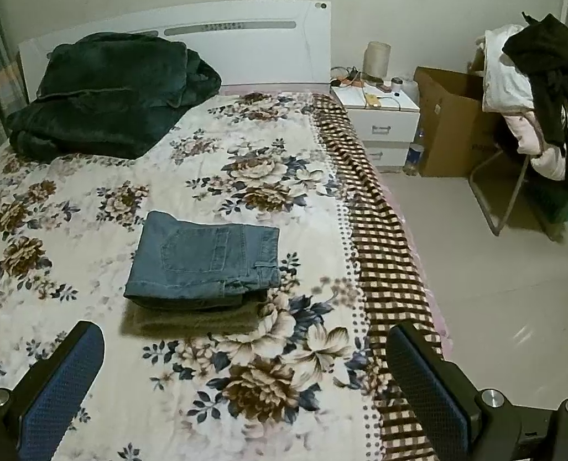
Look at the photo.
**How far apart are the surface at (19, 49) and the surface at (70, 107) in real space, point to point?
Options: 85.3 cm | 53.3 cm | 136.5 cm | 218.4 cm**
85.3 cm

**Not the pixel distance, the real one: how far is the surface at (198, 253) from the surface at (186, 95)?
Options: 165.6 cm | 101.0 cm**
101.0 cm

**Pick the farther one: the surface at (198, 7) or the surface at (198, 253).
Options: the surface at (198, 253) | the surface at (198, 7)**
the surface at (198, 7)

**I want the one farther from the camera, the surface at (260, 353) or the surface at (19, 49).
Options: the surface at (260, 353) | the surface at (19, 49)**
the surface at (19, 49)

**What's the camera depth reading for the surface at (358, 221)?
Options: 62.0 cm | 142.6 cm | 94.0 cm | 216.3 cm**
94.0 cm

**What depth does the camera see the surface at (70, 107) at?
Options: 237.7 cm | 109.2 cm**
109.2 cm

